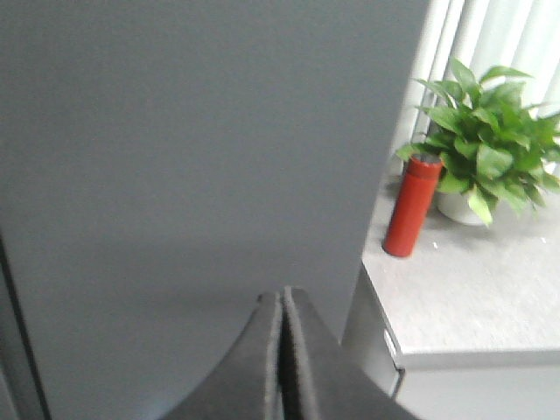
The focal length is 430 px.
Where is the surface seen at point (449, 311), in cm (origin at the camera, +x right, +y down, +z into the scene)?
(30.7, 20.3, 79.8)

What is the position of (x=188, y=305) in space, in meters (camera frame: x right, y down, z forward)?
(-0.118, 0.130, 0.533)

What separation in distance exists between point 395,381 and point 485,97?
2.058 feet

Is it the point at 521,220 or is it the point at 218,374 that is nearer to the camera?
the point at 218,374

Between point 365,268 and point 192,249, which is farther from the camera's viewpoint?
point 365,268

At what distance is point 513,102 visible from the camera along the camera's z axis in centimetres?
93.5

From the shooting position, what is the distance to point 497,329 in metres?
0.772

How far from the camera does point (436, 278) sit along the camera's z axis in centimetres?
87.7

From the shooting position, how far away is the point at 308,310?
102 mm

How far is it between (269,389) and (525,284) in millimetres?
975

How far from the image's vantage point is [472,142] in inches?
37.05

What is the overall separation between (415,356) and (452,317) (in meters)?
0.123

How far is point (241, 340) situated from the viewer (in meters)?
0.084

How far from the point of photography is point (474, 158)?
91.3 cm

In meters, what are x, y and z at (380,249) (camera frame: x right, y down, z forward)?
(0.213, 0.107, 0.945)

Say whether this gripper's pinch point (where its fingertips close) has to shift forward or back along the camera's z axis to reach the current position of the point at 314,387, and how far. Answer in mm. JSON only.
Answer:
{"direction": "back", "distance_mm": 46}

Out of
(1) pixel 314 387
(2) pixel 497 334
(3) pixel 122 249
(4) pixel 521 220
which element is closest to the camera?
(1) pixel 314 387

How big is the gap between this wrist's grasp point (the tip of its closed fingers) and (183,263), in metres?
0.404

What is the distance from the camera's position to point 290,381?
9.5 centimetres

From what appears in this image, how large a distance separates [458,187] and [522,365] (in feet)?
1.214

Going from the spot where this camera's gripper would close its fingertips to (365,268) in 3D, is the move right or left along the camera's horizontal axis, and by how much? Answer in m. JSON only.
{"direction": "right", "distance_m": 0.169}

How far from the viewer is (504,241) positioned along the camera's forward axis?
1031mm

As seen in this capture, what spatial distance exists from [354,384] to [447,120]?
3.202ft

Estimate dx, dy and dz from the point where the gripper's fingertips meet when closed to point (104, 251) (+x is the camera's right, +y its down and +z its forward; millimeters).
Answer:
(-200, 25, 363)

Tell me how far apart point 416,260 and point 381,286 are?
139mm

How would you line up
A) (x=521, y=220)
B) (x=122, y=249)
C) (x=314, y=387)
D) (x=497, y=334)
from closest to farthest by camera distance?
1. (x=314, y=387)
2. (x=122, y=249)
3. (x=497, y=334)
4. (x=521, y=220)
